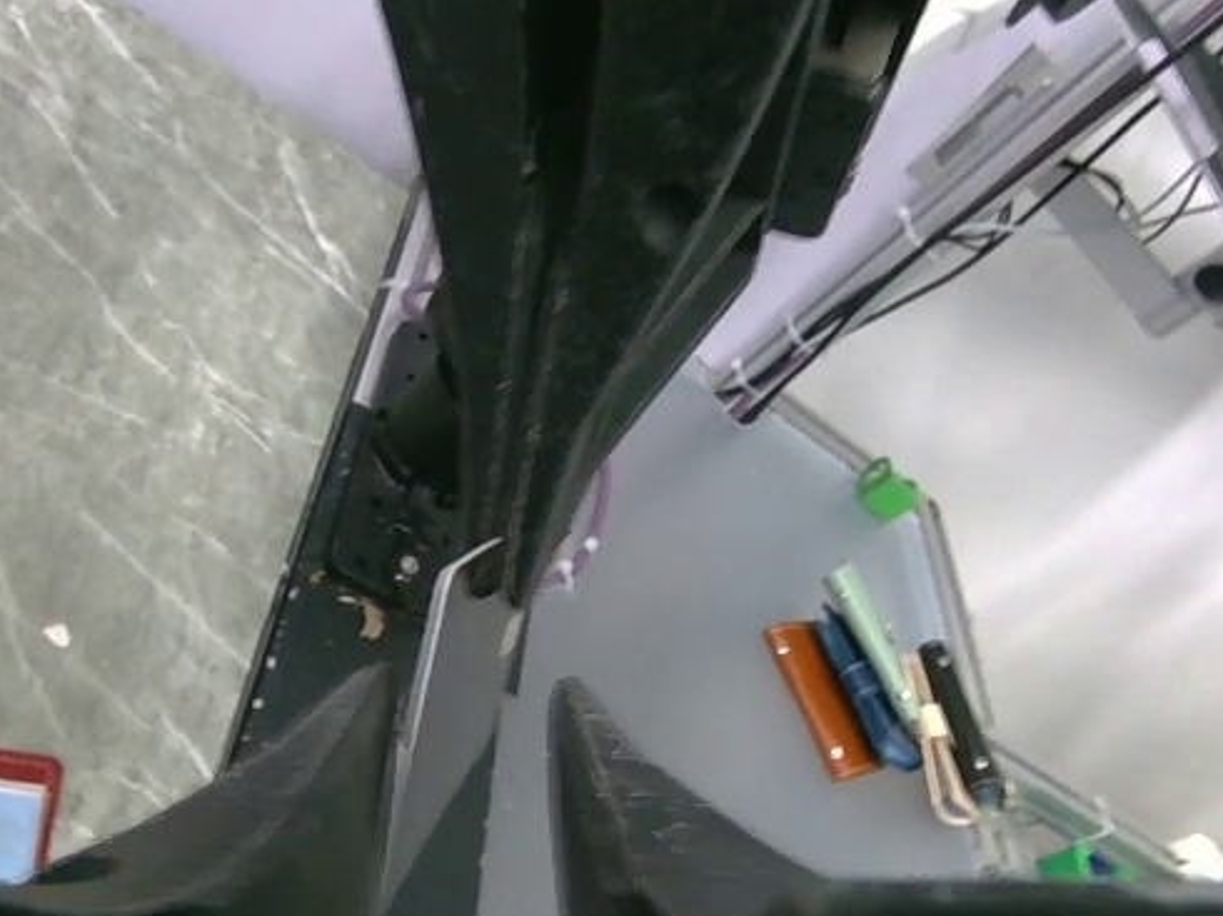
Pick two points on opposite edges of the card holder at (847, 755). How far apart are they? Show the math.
Real span ~ 10.5 cm
Edges: (784, 624), (857, 777)
Span in the image = sqrt((857 - 784)**2 + (777 - 624)**2) = 170 px
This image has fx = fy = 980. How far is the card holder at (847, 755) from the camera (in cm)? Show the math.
Depth = focal length * real span / span in the image = 980 * 10.5 / 170 = 60.5 cm
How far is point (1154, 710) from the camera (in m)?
1.232
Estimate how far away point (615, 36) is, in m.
0.103
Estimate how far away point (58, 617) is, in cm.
36.7
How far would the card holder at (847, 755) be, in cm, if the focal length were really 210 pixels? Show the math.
Depth = focal length * real span / span in the image = 210 * 10.5 / 170 = 13.0 cm
